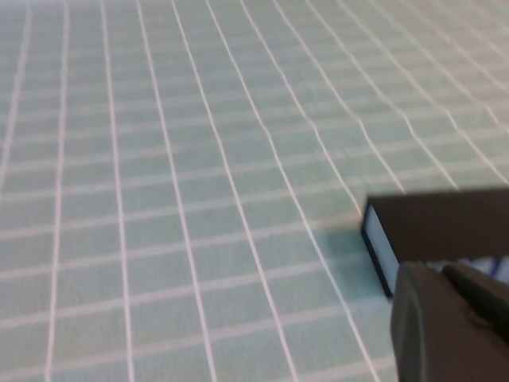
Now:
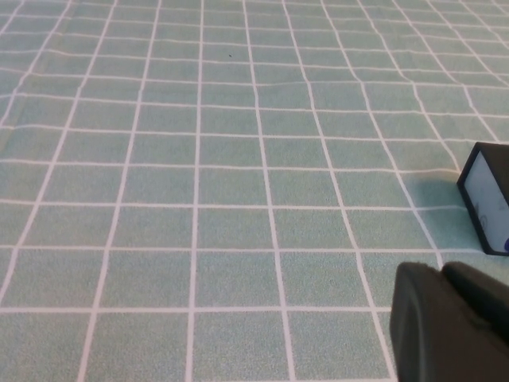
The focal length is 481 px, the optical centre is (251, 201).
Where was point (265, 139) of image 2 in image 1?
[185, 214]
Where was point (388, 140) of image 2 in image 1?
[297, 193]
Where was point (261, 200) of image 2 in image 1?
[187, 281]
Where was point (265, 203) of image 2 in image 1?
[191, 285]
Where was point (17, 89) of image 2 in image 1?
out of view
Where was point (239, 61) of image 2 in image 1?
[151, 123]
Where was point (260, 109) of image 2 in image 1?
[177, 179]
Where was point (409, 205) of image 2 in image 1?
[319, 260]
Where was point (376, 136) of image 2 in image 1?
[286, 190]
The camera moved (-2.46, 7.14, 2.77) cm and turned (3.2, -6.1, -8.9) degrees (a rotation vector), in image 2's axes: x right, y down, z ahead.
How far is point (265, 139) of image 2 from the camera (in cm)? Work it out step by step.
Match in image 1: (185, 214)
Lens distortion: small
Without the rotation = (185, 214) rotated by (-3.2, 6.1, 8.9) degrees = (233, 234)
Disparity in y = 234 − 139 = 95 px
Pixels from centre = 234 − 201 = 33 px
Depth = (focal length × move down − pixels from centre × move ahead) / disparity = (481 × 7.14 − 33 × 2.77) / 95 = (3434.34 − 91.41) / 95 = 3342.93 / 95 = 35.2 cm
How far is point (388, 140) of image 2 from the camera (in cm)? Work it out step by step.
Match in image 1: (297, 193)
Lens distortion: small
Without the rotation = (297, 193) rotated by (-3.2, 6.1, 8.9) degrees = (348, 231)
Disparity in y = 231 − 140 = 91 px
Pixels from centre = 231 − 201 = 30 px
Depth = (focal length × move down − pixels from centre × move ahead) / disparity = (481 × 7.14 − 30 × 2.77) / 91 = (3434.34 − 83.1) / 91 = 3351.24 / 91 = 36.8 cm
